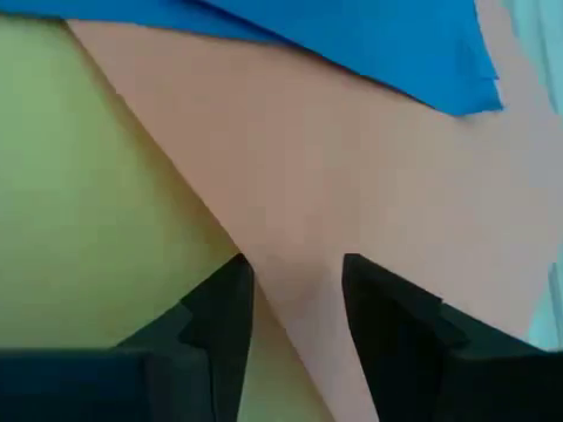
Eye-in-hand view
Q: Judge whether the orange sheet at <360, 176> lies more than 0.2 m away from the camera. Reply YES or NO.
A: NO
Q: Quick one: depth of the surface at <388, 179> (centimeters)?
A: I'd estimate 16.4 cm.
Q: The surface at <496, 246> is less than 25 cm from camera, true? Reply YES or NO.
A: YES
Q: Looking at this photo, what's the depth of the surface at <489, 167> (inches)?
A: I'd estimate 8.4 in.
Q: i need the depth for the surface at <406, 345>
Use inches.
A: Its depth is about 2.7 in.
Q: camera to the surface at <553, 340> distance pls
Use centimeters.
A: It's 21.8 cm away.
